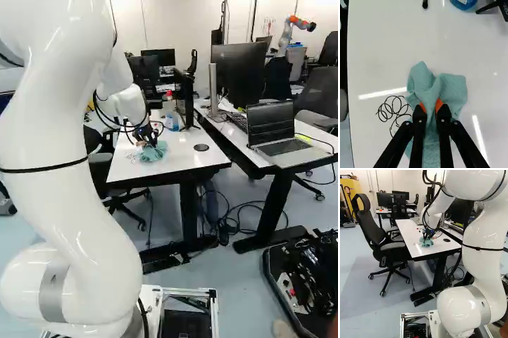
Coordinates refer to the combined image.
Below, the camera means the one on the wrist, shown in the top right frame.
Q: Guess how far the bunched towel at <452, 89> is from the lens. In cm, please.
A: Maybe 17.3 centimetres.
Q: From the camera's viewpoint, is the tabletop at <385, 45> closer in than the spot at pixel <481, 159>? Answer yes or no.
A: No.
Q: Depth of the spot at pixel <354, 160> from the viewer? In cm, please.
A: Estimated at 20.7 centimetres.
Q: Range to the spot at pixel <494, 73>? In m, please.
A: 0.220 metres.
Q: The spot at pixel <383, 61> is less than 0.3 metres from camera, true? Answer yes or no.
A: Yes.
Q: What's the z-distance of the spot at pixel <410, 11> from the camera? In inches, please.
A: Around 11.2 inches.
